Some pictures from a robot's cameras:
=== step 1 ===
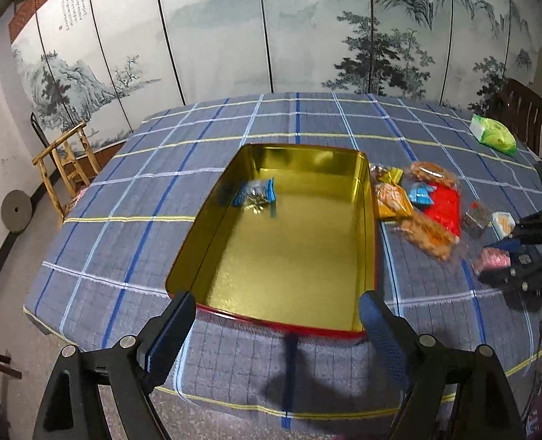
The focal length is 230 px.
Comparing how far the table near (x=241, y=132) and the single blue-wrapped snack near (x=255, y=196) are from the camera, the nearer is the single blue-wrapped snack.
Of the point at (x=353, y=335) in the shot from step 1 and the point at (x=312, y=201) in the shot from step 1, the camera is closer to the point at (x=353, y=335) in the shot from step 1.
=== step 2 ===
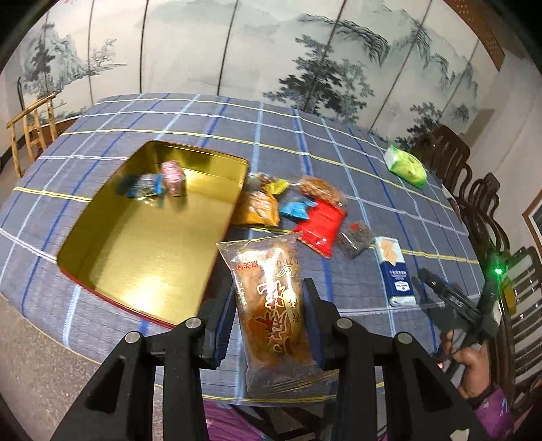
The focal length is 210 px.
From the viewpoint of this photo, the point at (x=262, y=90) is 0.952 m away.
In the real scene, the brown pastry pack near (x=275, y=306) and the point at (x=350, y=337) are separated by 0.045 m, point to point.
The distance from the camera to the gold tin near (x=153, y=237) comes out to 0.232 m.
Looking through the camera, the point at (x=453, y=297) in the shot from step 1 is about 0.185 m away.
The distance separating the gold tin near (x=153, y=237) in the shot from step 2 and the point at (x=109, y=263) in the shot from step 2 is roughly 0.068 m.
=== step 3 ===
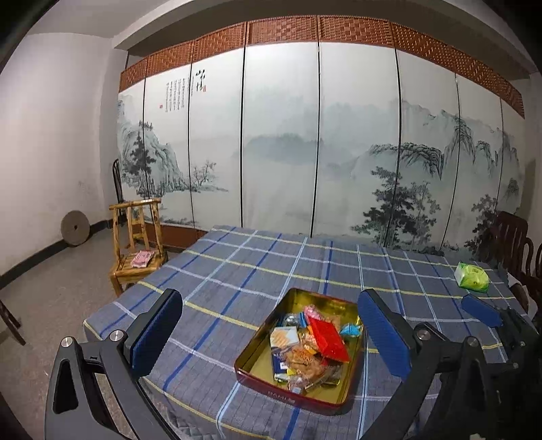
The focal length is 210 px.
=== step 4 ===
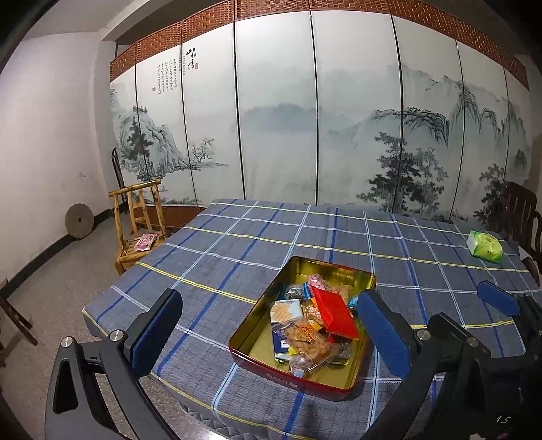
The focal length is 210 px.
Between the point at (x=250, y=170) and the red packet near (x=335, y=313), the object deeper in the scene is the point at (x=250, y=170).
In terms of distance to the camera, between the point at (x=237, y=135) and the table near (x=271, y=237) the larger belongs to the point at (x=237, y=135).
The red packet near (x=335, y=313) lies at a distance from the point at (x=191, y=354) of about 0.234 m.
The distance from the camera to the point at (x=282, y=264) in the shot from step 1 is 0.243 m.
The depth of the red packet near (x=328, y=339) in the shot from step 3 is 0.304 m.
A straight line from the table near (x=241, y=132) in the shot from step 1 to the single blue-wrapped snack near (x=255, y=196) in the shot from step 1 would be 0.228 m long.
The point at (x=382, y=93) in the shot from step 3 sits 0.894 m from the camera.
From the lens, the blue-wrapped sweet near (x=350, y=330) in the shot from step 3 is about 0.337 m away.
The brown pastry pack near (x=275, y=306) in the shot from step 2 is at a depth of 0.102 m.
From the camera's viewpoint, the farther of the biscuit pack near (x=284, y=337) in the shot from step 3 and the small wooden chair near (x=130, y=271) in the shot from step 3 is the small wooden chair.
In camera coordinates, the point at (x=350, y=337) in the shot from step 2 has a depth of 0.066 m.
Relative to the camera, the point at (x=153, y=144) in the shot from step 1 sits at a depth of 0.493 m.
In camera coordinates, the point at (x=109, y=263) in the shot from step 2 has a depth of 0.195 m.
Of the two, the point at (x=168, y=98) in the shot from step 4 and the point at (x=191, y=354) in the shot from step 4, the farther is the point at (x=168, y=98) in the shot from step 4.
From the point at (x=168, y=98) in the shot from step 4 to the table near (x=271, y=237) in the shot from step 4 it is 1.491 m.
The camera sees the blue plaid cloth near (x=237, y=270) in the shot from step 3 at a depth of 0.590 m.
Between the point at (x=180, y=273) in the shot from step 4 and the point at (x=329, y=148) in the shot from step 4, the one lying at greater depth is the point at (x=329, y=148) in the shot from step 4.
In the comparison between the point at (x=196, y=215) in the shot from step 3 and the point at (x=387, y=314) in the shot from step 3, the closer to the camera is the point at (x=387, y=314) in the shot from step 3.
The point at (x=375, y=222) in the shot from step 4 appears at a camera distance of 0.637 m.
